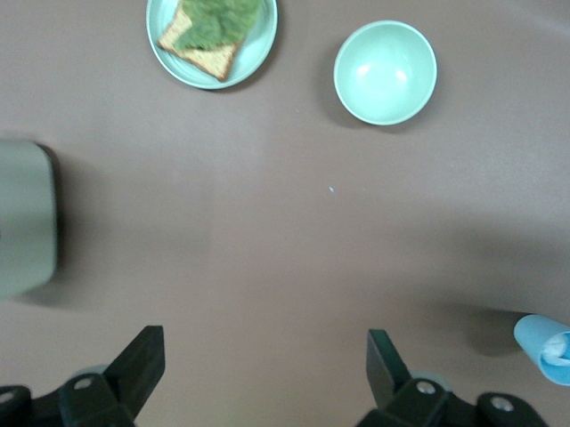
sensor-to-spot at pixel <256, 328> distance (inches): 23.0
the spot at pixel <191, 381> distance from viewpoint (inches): 24.0
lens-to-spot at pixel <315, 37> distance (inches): 20.3
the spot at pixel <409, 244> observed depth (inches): 21.2
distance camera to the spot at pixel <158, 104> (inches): 21.8
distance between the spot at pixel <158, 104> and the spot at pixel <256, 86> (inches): 6.4
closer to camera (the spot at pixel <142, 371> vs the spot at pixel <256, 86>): spot at pixel <142, 371>
